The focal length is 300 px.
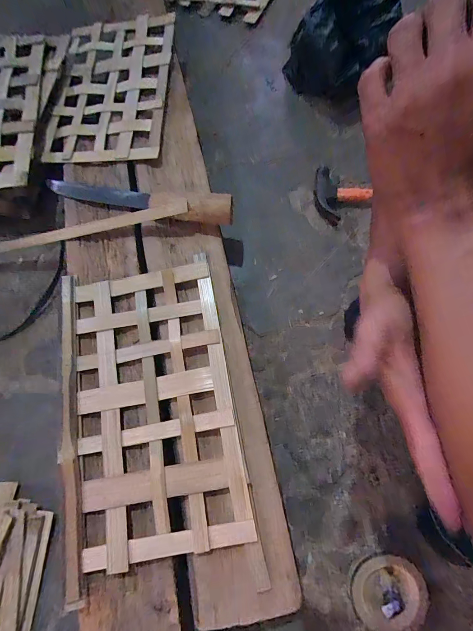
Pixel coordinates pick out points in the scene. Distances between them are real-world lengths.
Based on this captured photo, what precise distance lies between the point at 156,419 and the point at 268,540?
7.48 inches

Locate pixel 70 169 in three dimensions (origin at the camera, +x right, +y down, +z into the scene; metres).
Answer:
(-0.284, -0.249, 0.513)

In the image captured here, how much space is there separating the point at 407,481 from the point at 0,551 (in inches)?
20.83

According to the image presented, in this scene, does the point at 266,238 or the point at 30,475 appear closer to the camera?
the point at 30,475

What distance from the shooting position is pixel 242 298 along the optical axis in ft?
1.611

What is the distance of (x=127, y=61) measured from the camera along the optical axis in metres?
0.575

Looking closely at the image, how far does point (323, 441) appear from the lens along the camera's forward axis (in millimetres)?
422

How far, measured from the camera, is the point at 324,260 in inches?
19.94

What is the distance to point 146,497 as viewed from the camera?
0.347 metres

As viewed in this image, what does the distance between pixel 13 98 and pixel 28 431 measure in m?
0.565

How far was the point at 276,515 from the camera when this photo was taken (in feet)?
1.163

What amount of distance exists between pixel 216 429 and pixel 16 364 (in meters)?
0.337

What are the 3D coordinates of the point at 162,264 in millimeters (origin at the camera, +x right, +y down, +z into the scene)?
(-114, -78, 463)

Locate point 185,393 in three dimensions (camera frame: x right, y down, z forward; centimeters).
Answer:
(-6.5, 10.0, 38.2)

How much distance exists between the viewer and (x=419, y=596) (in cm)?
34.9

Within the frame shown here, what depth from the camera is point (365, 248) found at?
50.1 cm

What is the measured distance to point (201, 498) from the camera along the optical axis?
1.126 feet

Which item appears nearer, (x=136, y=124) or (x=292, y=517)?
(x=292, y=517)

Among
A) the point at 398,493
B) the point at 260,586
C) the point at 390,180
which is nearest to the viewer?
the point at 390,180

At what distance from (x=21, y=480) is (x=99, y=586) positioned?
6.95 inches

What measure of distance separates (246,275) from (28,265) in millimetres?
377

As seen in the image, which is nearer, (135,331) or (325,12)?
(135,331)

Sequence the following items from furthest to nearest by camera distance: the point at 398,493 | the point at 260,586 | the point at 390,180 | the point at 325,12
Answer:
the point at 325,12, the point at 398,493, the point at 260,586, the point at 390,180
